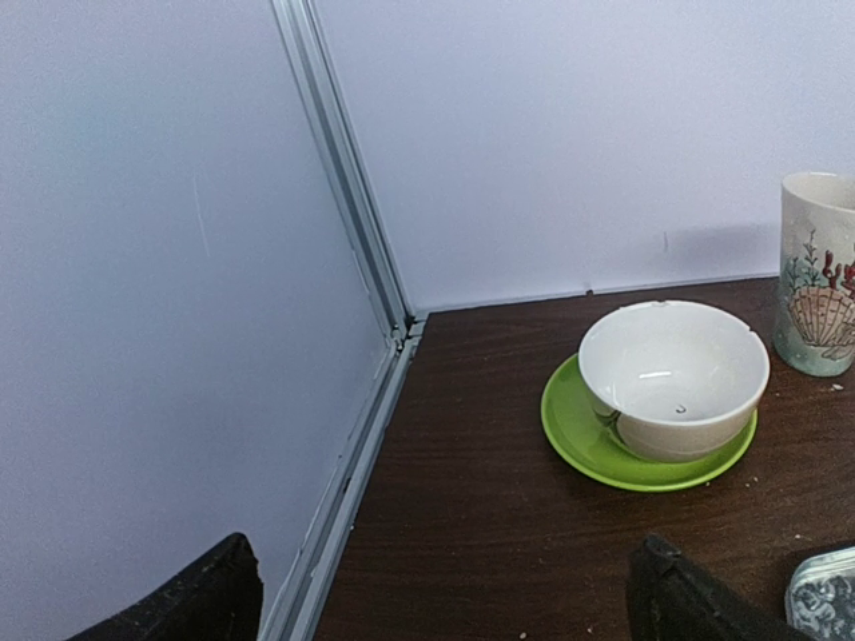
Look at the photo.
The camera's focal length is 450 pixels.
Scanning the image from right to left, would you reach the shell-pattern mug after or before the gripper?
before

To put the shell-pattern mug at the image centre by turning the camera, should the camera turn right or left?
right

